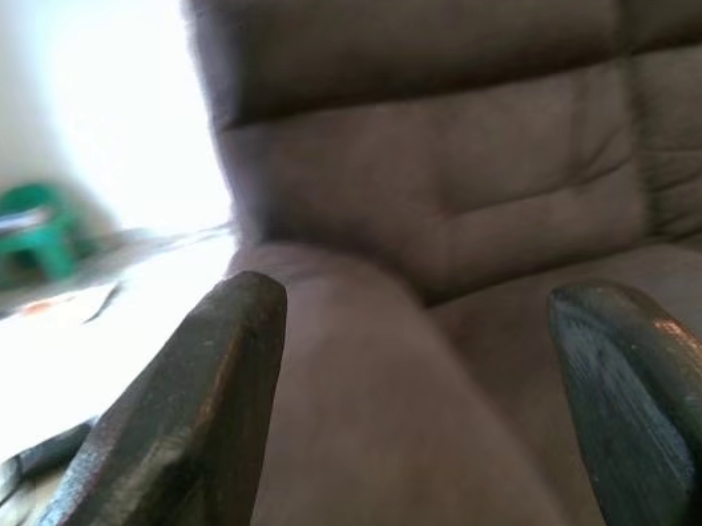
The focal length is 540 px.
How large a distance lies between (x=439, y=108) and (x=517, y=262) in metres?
0.272

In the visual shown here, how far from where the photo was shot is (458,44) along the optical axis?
818 mm

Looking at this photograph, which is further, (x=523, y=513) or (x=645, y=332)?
(x=523, y=513)

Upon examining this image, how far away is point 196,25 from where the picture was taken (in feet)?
2.763

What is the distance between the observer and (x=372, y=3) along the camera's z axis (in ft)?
2.662

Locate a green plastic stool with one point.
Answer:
(25, 231)

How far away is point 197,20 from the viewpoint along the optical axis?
0.841 m

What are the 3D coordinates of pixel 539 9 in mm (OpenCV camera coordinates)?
(293, -395, 818)

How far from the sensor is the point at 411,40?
815mm

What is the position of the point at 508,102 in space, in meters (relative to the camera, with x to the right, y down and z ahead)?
(0.252, -0.256, 0.844)

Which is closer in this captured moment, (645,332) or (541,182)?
(645,332)

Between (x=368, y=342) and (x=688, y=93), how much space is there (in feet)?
2.461

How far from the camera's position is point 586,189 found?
2.788 feet

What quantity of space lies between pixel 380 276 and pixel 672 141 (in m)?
0.556

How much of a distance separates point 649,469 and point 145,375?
0.062m

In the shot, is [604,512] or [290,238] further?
[290,238]

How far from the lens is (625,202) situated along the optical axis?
86.3 cm

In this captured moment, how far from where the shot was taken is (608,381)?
2.89 inches
